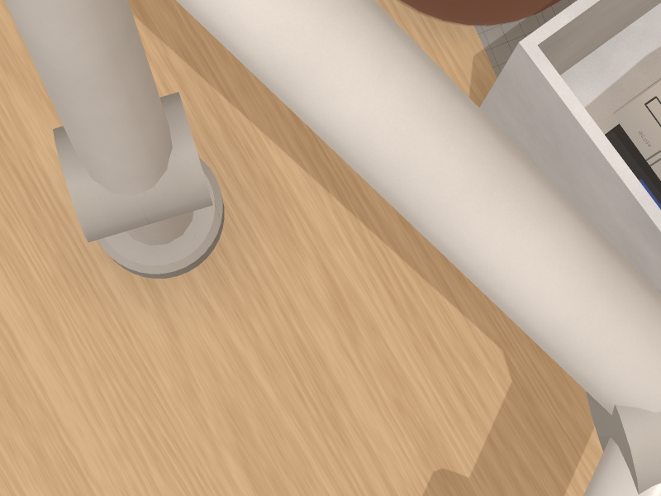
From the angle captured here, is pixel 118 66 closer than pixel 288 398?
Yes

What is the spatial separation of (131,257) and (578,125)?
27.6cm

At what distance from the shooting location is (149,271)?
0.922 metres

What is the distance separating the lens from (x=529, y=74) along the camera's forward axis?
2.520ft

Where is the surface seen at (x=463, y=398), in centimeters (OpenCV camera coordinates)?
(7.1, 8.1, 95.2)

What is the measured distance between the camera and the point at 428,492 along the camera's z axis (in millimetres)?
946

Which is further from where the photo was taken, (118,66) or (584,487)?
(584,487)

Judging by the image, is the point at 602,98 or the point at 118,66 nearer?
the point at 118,66

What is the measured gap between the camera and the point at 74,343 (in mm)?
949

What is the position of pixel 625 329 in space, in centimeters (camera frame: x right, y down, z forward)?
(9.5, 2.6, 56.8)

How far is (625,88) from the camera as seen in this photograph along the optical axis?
3.181 ft

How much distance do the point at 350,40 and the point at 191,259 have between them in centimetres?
43.1

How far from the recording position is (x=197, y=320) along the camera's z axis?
0.952 m

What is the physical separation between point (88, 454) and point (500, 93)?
29.8 centimetres

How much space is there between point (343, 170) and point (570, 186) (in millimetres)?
169

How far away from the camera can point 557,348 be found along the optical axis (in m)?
0.572

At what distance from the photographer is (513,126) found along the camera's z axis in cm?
85.7

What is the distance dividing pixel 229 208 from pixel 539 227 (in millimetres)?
431

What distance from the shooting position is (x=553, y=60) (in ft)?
2.829

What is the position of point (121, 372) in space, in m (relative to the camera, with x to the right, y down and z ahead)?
(-0.112, 0.067, 0.948)

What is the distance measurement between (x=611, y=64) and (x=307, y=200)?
18.3 cm
